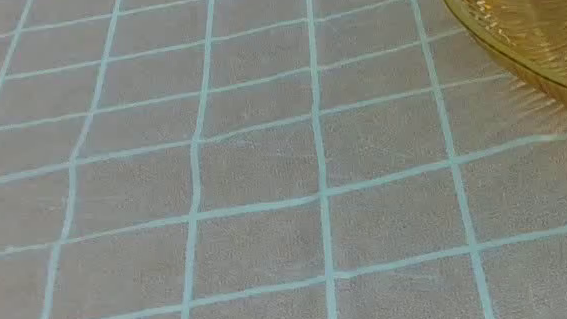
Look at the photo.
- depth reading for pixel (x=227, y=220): 31.5 cm
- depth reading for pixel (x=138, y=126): 36.6 cm
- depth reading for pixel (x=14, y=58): 42.6 cm
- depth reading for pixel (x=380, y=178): 31.3 cm
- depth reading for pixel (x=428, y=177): 30.7 cm
